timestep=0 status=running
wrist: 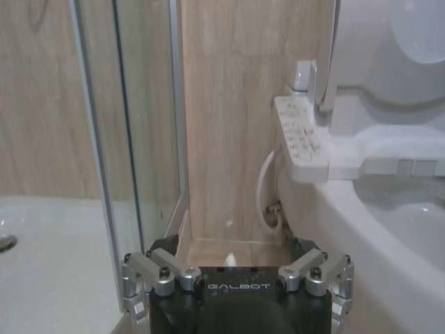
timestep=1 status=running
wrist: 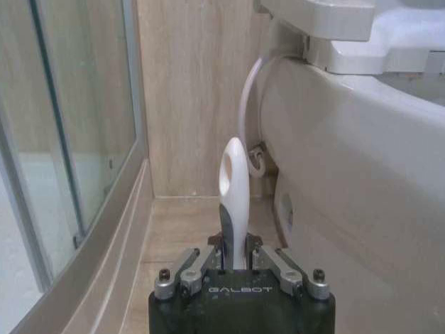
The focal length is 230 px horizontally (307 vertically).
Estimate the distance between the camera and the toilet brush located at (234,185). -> 18.0cm
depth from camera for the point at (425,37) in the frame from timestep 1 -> 38.5cm
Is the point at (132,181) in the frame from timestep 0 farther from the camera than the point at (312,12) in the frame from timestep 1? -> Yes
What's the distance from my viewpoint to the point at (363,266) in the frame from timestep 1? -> 38.3cm
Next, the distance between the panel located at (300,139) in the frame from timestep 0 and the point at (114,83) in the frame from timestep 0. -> 39.6cm
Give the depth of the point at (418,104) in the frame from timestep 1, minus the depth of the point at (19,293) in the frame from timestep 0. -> -34.7cm
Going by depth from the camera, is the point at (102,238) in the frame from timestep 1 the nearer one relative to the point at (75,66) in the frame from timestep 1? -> No
